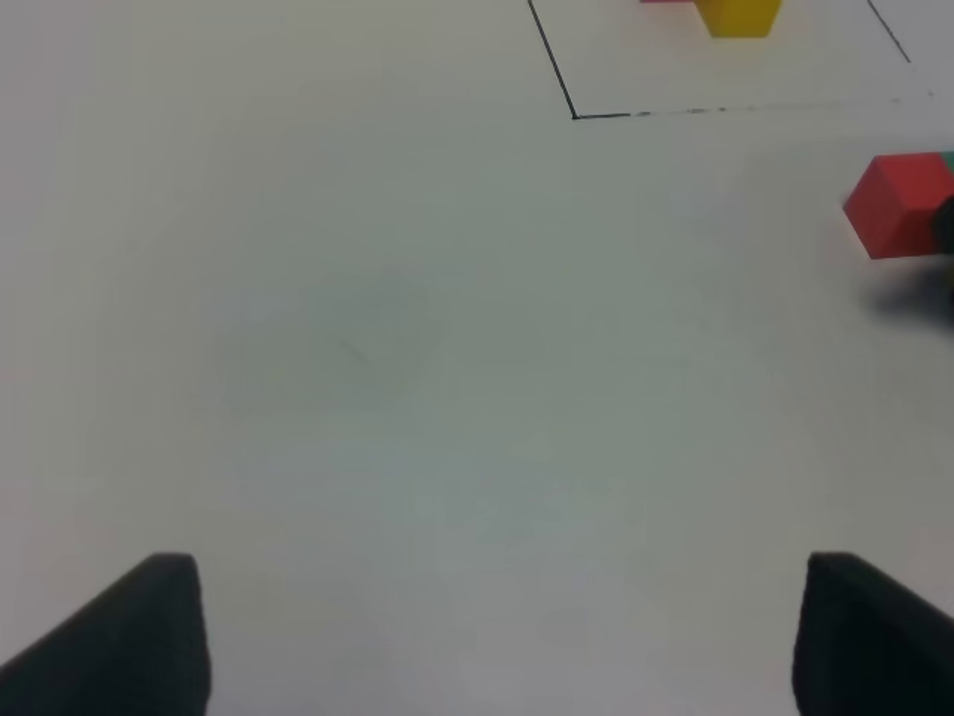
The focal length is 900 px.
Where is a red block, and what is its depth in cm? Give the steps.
Position in the image: (892, 205)
Endpoints: (897, 155), (902, 255)
Size in the image = sqrt((902 - 897)**2 + (255 - 155)**2) = 100 px
Actual size ~ 5.3 cm
Distance = focal length * actual size / size in the image = 900 * 5.3 / 100 = 47.7 cm
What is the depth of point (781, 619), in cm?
36.6
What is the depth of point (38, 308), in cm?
42.1
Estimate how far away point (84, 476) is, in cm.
37.5
